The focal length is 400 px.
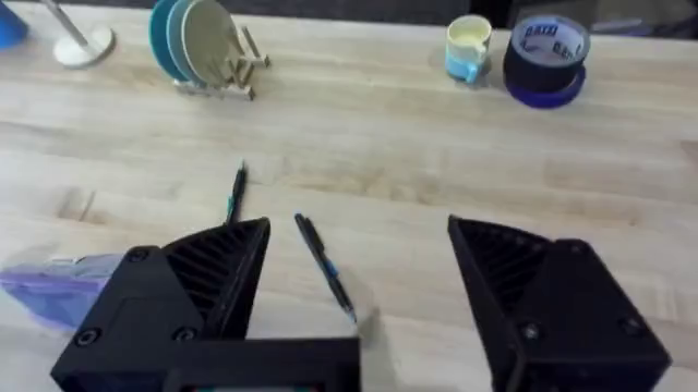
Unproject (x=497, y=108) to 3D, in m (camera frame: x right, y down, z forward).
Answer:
(0.194, -0.111, 0.538)

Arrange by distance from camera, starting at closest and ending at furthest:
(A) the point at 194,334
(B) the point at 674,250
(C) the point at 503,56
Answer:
(A) the point at 194,334 < (B) the point at 674,250 < (C) the point at 503,56

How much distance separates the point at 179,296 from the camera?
122 millimetres

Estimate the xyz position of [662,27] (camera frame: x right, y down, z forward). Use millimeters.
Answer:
(1201, -634, 1549)

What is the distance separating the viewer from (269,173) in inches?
20.75

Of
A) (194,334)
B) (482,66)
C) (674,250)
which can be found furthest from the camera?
(482,66)

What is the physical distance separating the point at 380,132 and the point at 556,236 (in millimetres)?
250

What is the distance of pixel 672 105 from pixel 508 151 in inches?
8.79

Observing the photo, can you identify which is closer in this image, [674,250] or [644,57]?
[674,250]

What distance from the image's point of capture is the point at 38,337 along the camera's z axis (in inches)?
17.98

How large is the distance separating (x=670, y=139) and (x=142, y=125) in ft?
2.33

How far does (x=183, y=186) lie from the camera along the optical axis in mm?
531

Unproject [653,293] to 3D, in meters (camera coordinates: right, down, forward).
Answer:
(0.309, 0.107, 0.410)

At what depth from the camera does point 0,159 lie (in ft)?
1.92

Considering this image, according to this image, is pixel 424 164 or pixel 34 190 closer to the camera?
pixel 424 164

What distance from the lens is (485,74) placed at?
0.57 m

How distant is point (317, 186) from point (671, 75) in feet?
1.63

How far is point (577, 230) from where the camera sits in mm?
449

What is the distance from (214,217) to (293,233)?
108 mm

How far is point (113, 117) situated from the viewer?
23.71 inches

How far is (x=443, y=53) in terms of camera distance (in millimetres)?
596

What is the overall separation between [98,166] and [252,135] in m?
0.22

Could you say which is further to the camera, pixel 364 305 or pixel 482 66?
pixel 482 66
